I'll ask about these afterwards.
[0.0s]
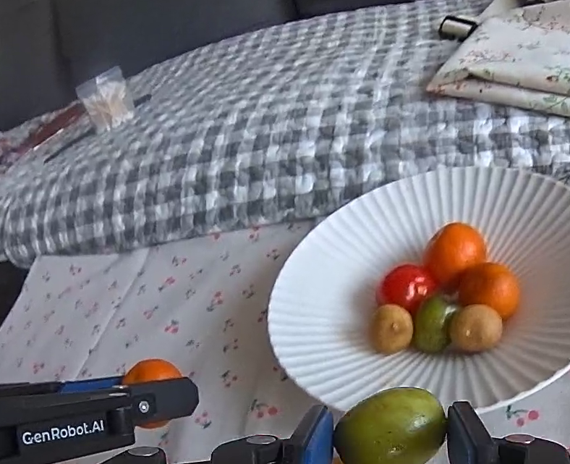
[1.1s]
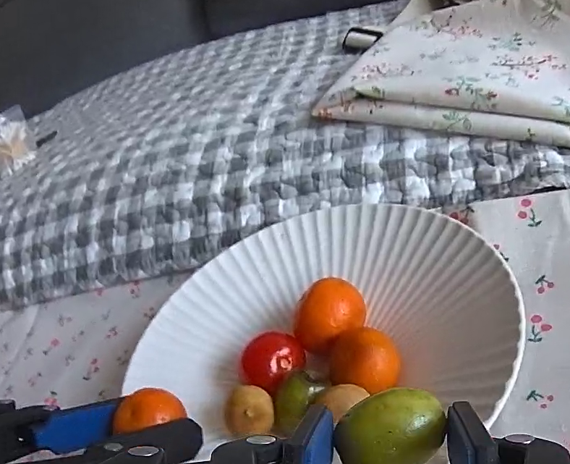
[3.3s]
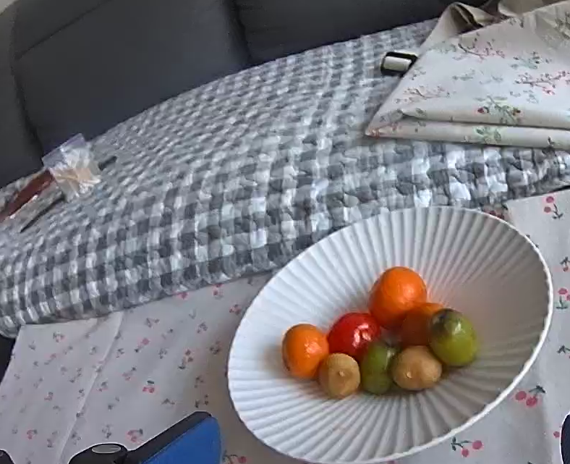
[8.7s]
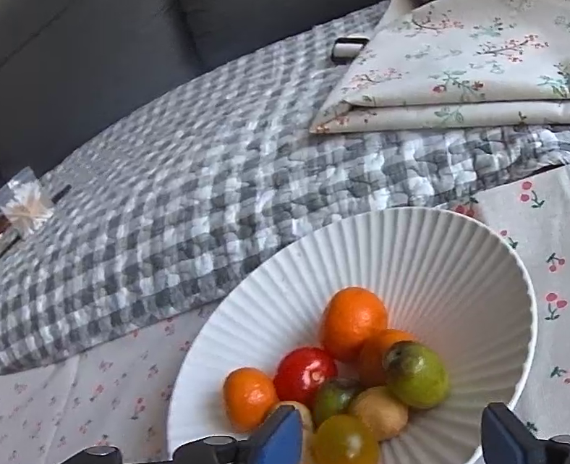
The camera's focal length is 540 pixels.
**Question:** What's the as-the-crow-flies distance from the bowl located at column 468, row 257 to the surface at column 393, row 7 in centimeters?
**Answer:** 46.5

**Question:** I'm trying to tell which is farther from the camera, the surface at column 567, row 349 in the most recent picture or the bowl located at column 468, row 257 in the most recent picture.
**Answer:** bowl located at column 468, row 257 in the most recent picture

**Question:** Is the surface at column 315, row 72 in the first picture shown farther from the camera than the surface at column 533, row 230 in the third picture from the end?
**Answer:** Yep.

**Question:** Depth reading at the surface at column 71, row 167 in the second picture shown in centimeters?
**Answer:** 54.2

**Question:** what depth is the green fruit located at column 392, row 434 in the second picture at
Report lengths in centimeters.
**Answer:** 12.2

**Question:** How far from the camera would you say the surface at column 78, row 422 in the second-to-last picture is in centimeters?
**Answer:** 45.8

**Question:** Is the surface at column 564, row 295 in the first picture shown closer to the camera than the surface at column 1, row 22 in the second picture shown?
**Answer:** Yep.

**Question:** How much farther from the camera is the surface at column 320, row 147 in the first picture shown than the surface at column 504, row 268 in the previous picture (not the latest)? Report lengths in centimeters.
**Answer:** 15.4

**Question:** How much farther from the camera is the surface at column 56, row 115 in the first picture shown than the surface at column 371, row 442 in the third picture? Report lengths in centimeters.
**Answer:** 84.5

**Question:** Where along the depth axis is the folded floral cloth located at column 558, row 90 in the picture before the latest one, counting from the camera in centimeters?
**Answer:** 43.1

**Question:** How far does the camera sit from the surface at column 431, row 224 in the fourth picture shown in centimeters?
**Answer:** 31.1

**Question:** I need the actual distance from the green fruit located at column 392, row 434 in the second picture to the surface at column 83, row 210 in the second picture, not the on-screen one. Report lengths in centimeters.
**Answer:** 42.1

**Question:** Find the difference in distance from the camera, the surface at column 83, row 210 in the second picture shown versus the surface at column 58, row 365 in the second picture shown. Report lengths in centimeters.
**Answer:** 7.9

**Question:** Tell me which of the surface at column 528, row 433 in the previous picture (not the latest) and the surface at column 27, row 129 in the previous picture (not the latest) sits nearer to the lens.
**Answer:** surface at column 528, row 433 in the previous picture (not the latest)

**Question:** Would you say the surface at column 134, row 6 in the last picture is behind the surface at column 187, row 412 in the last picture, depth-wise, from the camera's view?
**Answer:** Yep.

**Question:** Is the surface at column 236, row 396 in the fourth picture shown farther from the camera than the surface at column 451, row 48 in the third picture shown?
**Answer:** Nope.

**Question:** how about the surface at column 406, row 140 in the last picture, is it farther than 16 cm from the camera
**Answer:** Yep.

